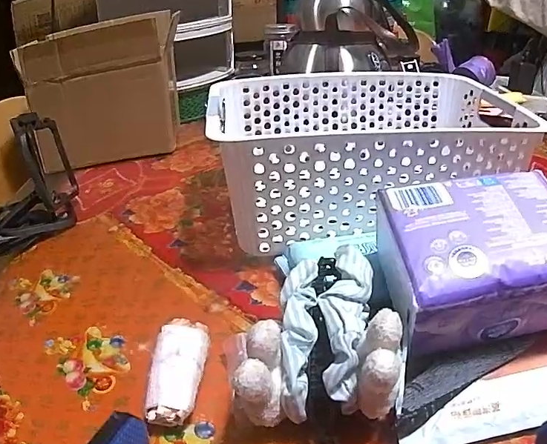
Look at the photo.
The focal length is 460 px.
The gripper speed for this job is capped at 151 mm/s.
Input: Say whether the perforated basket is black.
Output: No, it isn't.
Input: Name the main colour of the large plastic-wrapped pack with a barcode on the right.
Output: Purple
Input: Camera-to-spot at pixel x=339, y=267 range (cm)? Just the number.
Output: 27.4
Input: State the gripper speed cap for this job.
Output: The gripper speed is capped at 151 mm/s.
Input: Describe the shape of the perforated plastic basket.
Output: The basket is roughly rectangular with rounded corners and an open top.
